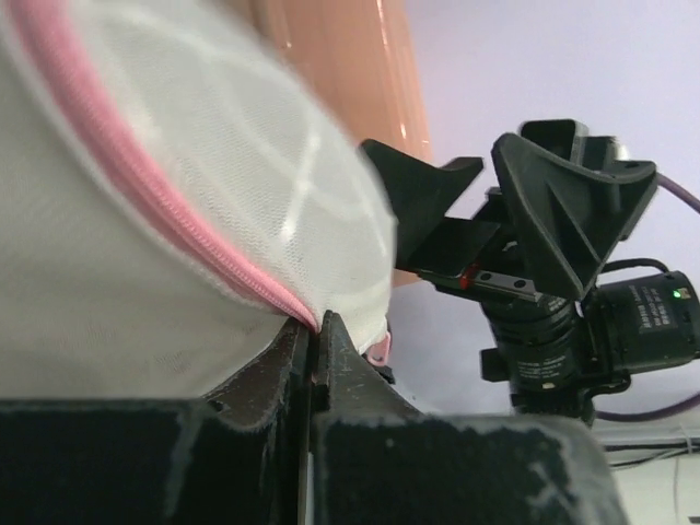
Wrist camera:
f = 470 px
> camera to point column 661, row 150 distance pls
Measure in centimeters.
59 cm
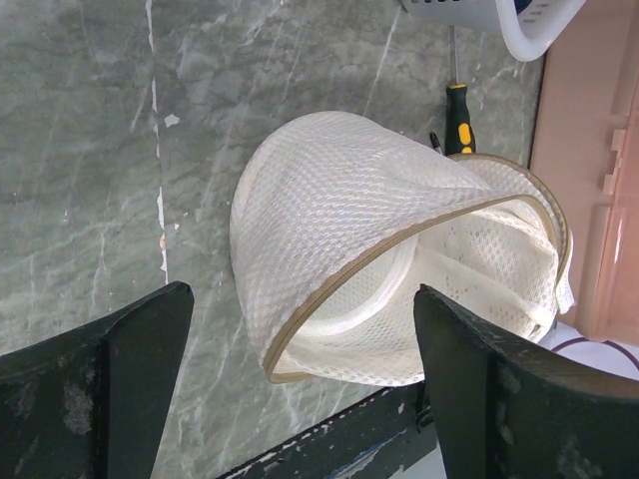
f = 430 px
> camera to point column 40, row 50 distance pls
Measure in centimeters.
19 cm
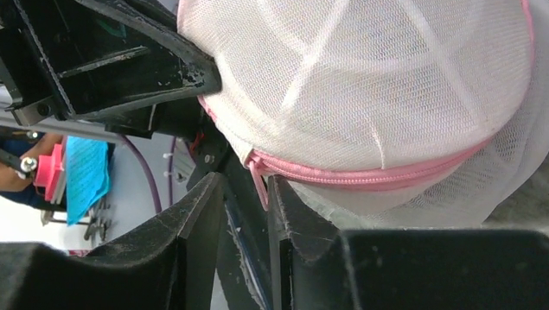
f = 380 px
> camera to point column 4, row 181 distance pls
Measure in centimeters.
138 cm
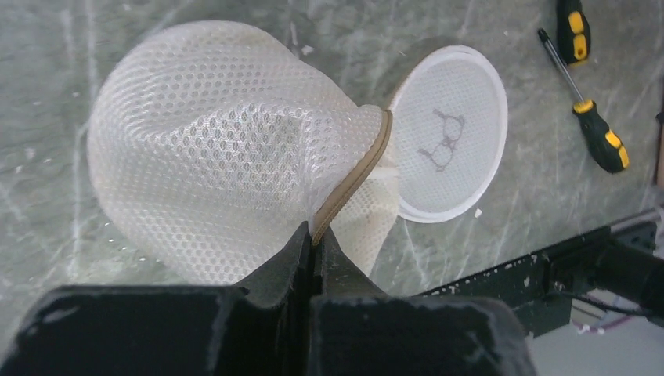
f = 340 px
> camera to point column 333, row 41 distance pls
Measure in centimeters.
27 cm
